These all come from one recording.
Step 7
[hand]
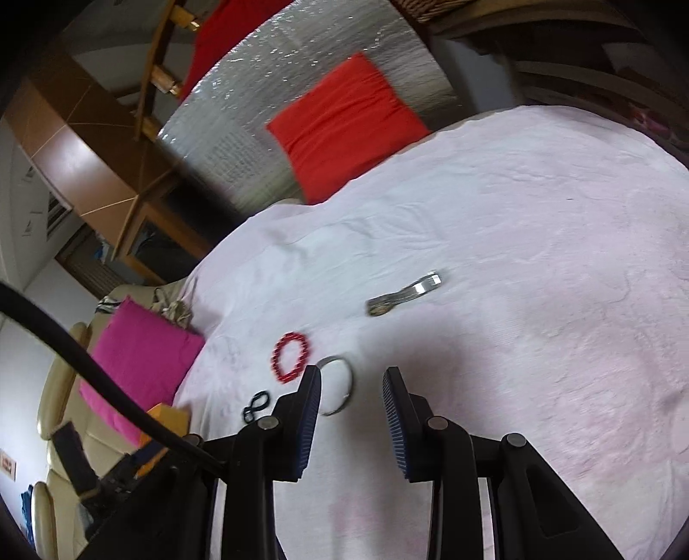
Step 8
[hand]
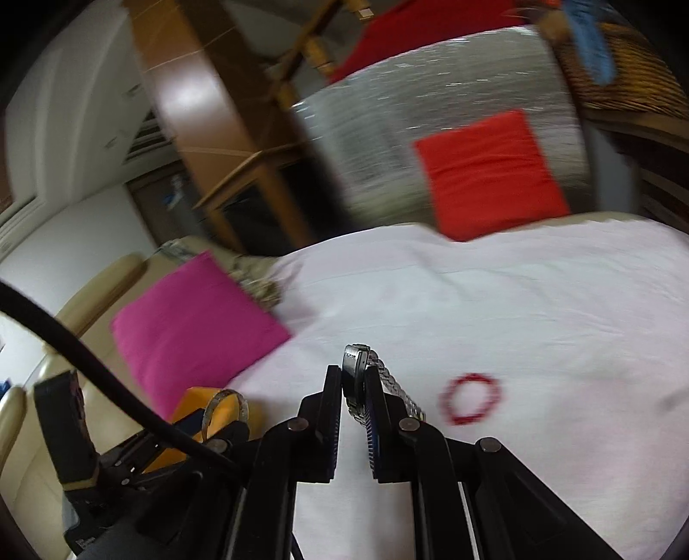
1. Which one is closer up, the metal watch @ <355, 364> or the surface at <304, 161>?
The metal watch @ <355, 364>.
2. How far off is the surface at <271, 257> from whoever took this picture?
105.0 cm.
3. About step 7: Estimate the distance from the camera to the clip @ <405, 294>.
25.3 cm.
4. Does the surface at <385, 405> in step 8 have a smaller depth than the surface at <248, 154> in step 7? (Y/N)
Y.
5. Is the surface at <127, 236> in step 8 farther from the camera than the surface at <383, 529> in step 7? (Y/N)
Y.
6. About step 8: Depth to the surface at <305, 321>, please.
63.3 cm.
